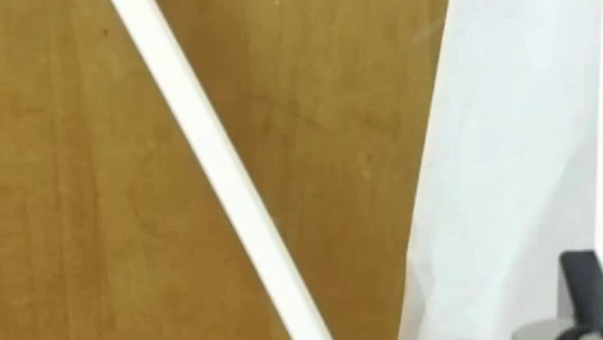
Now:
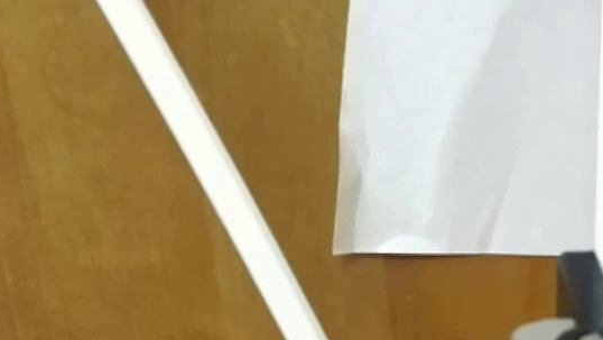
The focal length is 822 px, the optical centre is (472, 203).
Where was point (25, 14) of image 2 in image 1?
[121, 139]
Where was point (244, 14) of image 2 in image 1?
[325, 145]
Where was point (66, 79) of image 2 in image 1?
[152, 200]
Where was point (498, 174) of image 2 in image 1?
hidden
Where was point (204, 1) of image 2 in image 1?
[288, 133]
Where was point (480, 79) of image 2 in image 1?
[547, 214]
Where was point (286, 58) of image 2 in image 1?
[360, 188]
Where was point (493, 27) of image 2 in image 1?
[563, 165]
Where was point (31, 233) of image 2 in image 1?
out of view
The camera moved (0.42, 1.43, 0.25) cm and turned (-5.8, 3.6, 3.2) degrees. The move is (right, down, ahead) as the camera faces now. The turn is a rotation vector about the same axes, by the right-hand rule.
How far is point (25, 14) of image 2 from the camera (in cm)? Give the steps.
Same point in image 1: (121, 139)
Lens distortion: small
With the camera's turn undone = (121, 139) rotated by (5.8, -3.6, -3.2) degrees = (48, 73)
Shift in y = 73 - 14 = 59 px
Pixels from centre = 73 - 203 = -130 px
Depth = (focal length * move down - pixels from centre * move ahead) / shift = (822 * 1.43 - (-130) * 0.25) / 59 = (1175.46 - (-32.5)) / 59 = 1207.96 / 59 = 20.5 cm
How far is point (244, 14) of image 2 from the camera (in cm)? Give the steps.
Same point in image 1: (325, 145)
Lens distortion: small
With the camera's turn undone = (325, 145) rotated by (5.8, -3.6, -3.2) degrees = (263, 69)
Shift in y = 69 - 14 = 55 px
Pixels from centre = 69 - 203 = -134 px
Depth = (focal length * move down - pixels from centre * move ahead) / shift = (822 * 1.43 - (-134) * 0.25) / 55 = (1175.46 - (-33.5)) / 55 = 1208.96 / 55 = 22.0 cm
